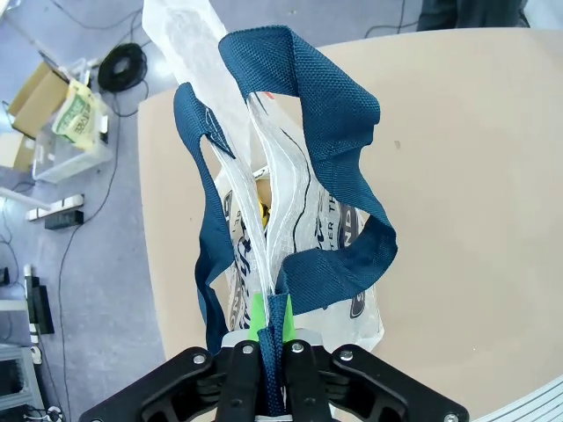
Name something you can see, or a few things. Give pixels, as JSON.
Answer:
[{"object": "navy strap handle", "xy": [336, 136]}]

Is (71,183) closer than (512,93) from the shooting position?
No

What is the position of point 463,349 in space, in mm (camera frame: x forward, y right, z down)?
(343, 247, 172)

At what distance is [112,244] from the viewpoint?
1.486 m

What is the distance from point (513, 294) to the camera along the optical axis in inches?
13.50

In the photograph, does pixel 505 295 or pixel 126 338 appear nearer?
pixel 505 295

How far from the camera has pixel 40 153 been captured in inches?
60.96

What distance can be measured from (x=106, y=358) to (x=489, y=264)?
1716 mm

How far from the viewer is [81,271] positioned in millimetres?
1512

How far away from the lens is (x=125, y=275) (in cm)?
144.3

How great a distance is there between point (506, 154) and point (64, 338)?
2072 mm

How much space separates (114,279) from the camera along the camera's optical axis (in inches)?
57.34

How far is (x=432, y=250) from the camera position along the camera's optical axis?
0.371 meters

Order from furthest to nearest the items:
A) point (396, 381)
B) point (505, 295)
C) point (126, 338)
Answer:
point (126, 338) → point (505, 295) → point (396, 381)

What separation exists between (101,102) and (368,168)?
1.672 meters

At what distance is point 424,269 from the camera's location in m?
0.369

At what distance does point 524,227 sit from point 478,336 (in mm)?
167

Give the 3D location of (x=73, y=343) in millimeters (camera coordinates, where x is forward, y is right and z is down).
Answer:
(1467, -1144, 714)
